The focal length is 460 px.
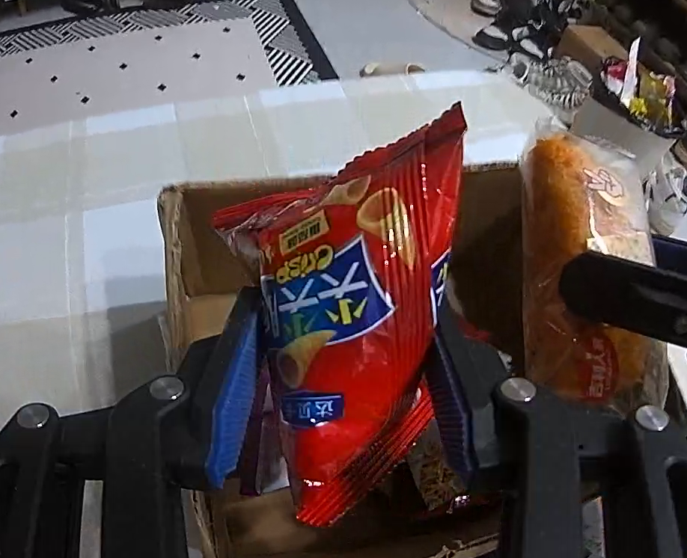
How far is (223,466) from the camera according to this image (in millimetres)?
77

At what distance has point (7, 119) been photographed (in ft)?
3.093

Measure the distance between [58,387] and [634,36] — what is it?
6.246ft

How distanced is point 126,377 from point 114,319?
4.0 cm

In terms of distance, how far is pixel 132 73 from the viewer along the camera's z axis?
3.596 ft

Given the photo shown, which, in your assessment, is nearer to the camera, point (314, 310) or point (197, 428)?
point (197, 428)

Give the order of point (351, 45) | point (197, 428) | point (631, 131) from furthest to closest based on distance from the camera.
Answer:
point (351, 45) → point (631, 131) → point (197, 428)

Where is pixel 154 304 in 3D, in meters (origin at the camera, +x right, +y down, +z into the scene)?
(-0.120, 0.020, 0.279)

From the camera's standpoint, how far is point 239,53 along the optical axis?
1.202 meters

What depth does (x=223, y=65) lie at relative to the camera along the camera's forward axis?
45.89 inches

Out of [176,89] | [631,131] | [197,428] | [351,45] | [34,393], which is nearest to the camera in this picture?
[197,428]

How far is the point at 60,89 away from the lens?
1.026 metres

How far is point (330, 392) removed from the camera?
0.360 feet

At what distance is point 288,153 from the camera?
1.181 ft

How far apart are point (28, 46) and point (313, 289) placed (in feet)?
5.182

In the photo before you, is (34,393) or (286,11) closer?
(34,393)

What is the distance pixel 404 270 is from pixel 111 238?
0.259m

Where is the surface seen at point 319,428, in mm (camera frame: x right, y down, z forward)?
(-6, 37, 110)

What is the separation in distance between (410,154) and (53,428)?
0.100 m

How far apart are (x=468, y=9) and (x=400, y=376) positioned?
1.899 metres

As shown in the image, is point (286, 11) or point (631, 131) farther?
point (286, 11)

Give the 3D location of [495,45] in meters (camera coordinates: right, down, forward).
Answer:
(0.541, -0.798, 1.401)

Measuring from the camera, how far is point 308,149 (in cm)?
36.7
